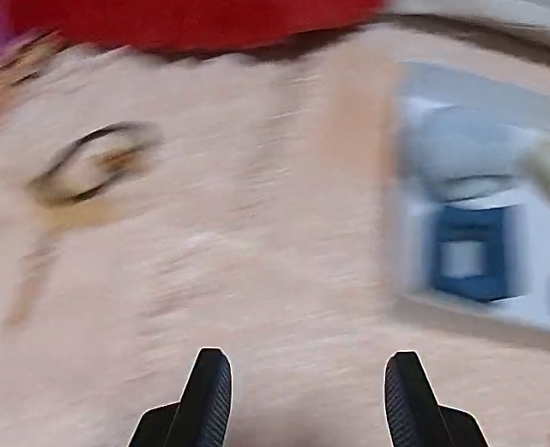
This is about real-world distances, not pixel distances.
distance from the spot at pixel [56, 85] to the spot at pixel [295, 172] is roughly 194 mm
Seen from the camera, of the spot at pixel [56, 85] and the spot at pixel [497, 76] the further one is the spot at pixel [497, 76].
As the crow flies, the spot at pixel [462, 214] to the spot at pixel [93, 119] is 245 mm.
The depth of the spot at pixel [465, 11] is 433 mm.
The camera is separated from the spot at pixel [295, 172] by 326 mm.
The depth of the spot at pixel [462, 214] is 288 mm.
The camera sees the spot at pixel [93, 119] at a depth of 342 mm.
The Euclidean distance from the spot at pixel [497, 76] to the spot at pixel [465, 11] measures 67 mm.
